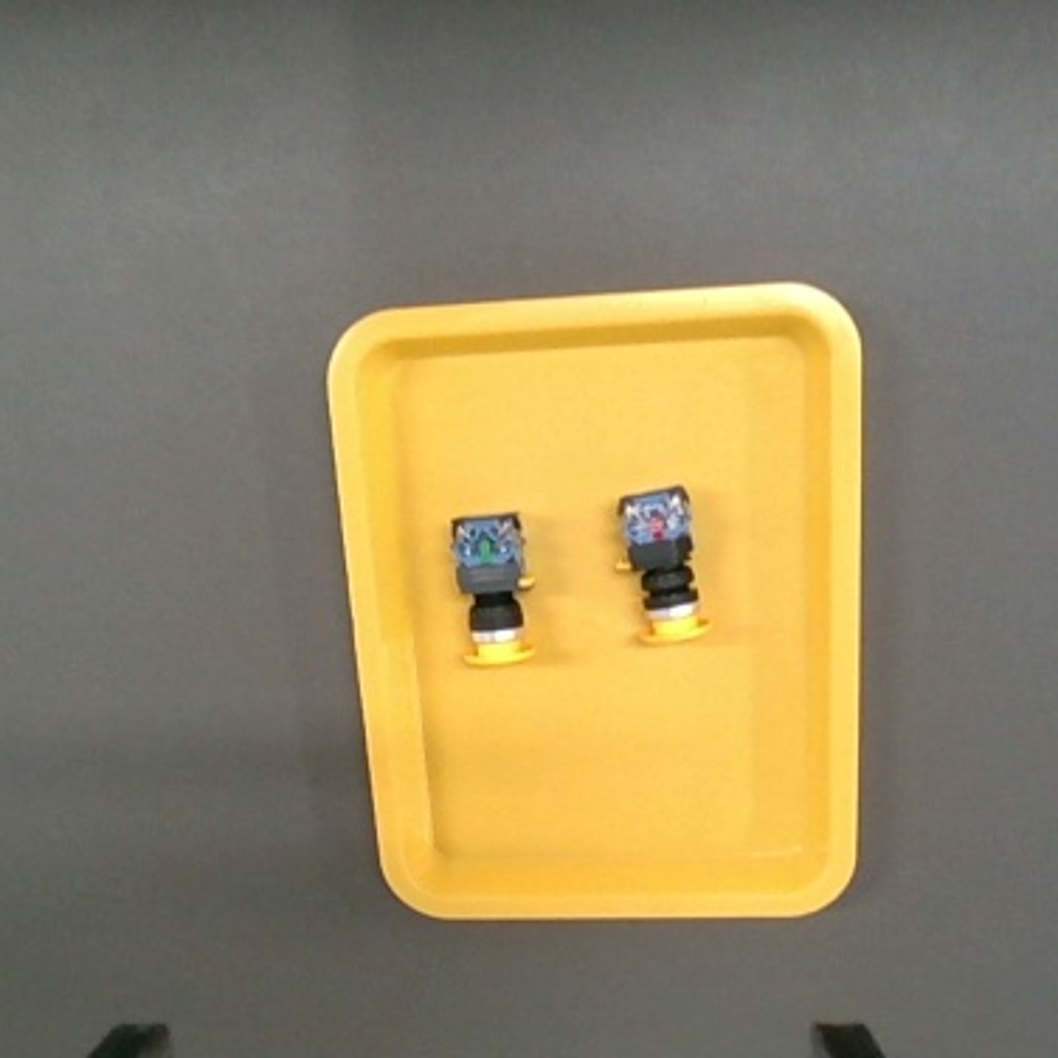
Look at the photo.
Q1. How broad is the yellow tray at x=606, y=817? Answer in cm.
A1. Something like 26.4 cm.

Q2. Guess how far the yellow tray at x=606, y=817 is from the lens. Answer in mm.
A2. Depth: 627 mm.

